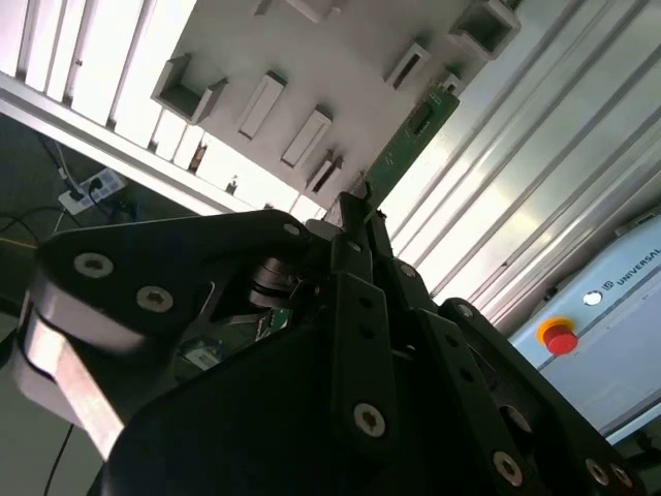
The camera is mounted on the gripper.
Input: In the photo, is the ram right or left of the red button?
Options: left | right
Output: left
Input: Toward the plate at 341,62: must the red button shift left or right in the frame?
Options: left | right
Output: left
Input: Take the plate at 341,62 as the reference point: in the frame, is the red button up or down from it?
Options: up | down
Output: down
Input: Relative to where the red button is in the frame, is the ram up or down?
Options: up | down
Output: up
